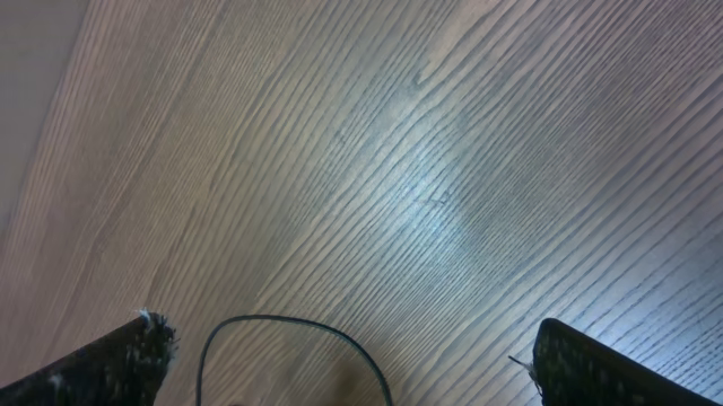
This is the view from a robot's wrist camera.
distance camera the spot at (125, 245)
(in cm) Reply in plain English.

Roughly 45 cm from the viewpoint.

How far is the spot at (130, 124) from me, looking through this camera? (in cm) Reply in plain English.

42 cm from the camera.

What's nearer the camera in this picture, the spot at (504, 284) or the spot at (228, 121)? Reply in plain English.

The spot at (504, 284) is nearer the lens.

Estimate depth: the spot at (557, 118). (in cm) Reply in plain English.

It's roughly 27 cm from the lens.

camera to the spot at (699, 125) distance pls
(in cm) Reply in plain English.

About 25 cm from the camera.

